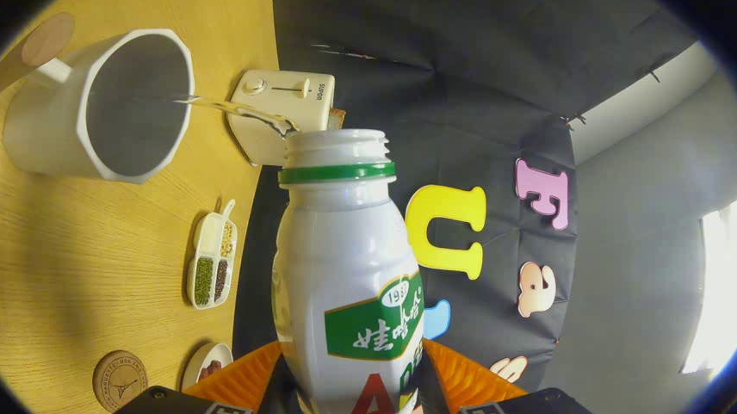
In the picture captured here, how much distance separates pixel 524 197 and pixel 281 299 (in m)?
1.234

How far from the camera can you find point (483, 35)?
804mm

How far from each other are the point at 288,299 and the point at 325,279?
0.054 feet

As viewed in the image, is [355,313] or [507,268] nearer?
[355,313]

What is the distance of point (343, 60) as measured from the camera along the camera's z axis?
973 millimetres

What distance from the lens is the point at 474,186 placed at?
1030mm

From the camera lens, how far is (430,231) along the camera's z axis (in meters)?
0.929

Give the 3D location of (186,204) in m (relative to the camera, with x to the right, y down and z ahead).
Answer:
(-0.282, -0.011, 0.375)

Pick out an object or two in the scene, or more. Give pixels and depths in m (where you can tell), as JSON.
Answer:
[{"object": "wooden table", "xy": [60, 270]}, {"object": "white plastic bottle", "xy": [345, 270], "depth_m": 0.080}, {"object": "white faceted cup", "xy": [99, 108]}, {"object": "cream toaster", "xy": [283, 111], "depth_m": 0.452}, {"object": "round cork coaster", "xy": [119, 380]}, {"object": "small white plate", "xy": [204, 361], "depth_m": 0.356}]

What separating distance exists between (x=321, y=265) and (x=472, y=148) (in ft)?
3.646

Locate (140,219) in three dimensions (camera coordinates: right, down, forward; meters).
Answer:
(-0.264, 0.009, 0.250)

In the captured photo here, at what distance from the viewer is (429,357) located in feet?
0.344

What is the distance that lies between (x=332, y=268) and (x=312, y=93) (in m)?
0.483

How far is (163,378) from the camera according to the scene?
0.246 m

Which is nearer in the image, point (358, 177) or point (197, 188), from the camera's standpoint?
point (358, 177)

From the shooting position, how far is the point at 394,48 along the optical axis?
93.6cm

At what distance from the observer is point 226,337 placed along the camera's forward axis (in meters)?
0.571

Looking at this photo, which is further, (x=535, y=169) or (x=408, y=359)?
(x=535, y=169)
